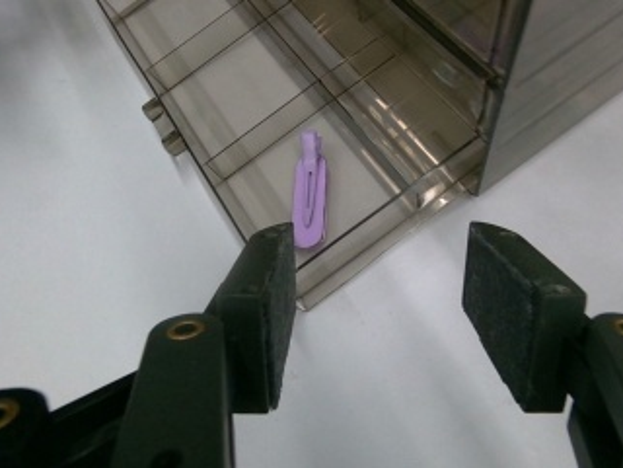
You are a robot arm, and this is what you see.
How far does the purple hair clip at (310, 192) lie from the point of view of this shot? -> 19.1 centimetres.
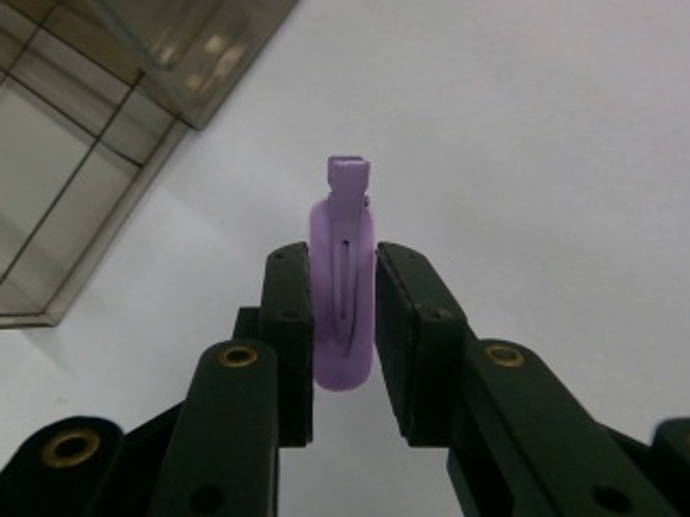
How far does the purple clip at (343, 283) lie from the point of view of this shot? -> 8.8 centimetres.
